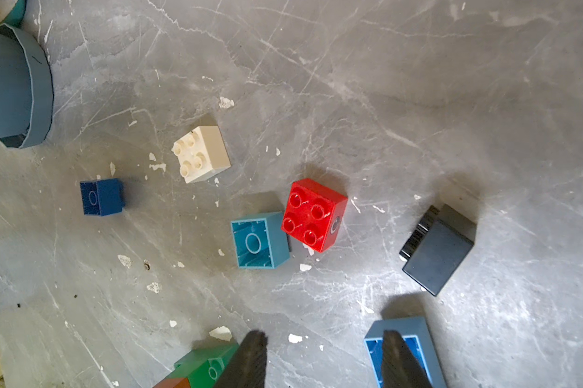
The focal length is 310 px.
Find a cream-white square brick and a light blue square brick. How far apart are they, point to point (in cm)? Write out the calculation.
Cream-white square brick: pixel (199, 151), depth ≈ 23.1 cm
Light blue square brick: pixel (261, 240), depth ≈ 21.1 cm
Difference across the image ≈ 7.5 cm
Depth difference = 23.1 - 21.1 = 2.0 cm
Straight-line distance = √(difference across the image² + depth difference²) = √(7.5² + 2.0²) = 7.8 cm
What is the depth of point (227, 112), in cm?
24.3
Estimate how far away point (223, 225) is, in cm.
25.6
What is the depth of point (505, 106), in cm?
15.8
